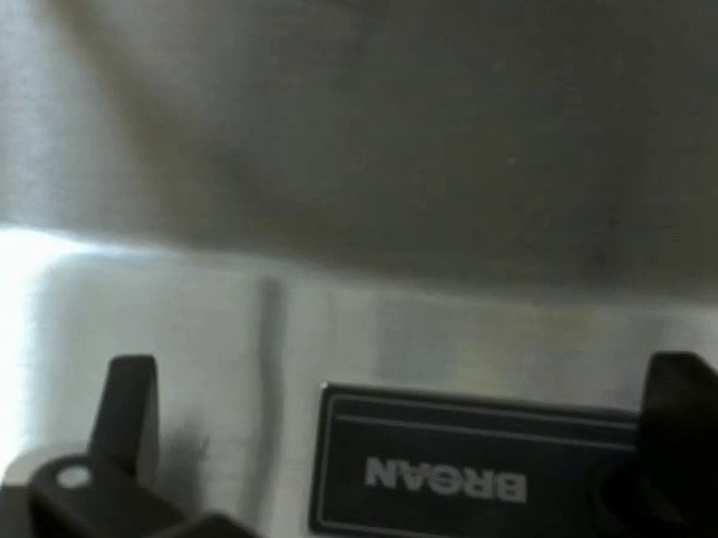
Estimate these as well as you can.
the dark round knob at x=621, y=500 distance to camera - 17cm.
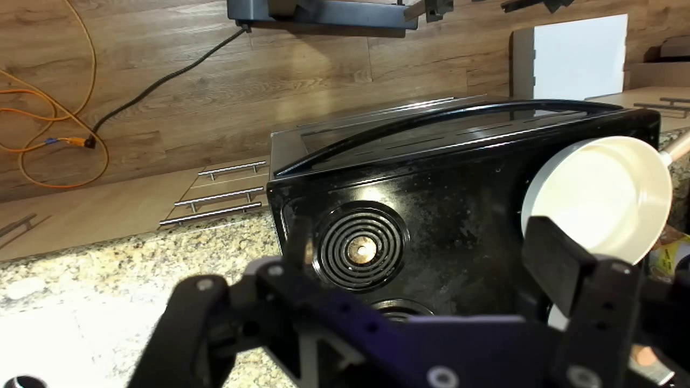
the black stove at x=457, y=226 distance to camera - 76cm.
